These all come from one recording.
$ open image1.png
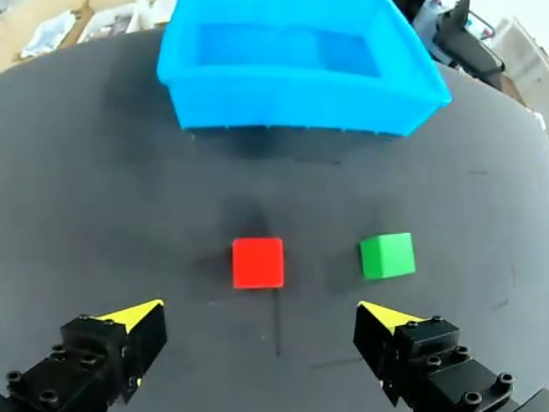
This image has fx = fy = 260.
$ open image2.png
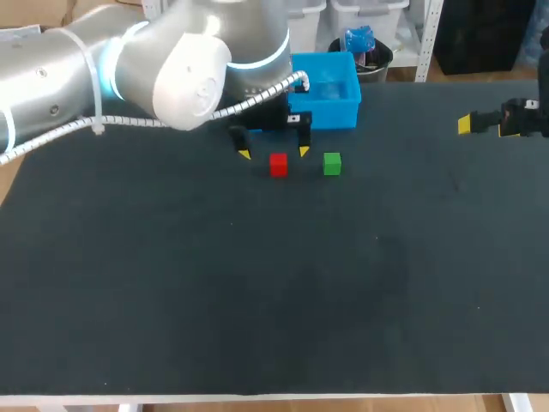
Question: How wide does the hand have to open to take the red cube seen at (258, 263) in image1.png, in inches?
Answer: around 1.2 inches

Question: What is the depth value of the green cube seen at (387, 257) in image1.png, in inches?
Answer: around 6.5 inches

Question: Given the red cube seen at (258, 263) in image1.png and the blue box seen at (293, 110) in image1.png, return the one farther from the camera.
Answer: the blue box

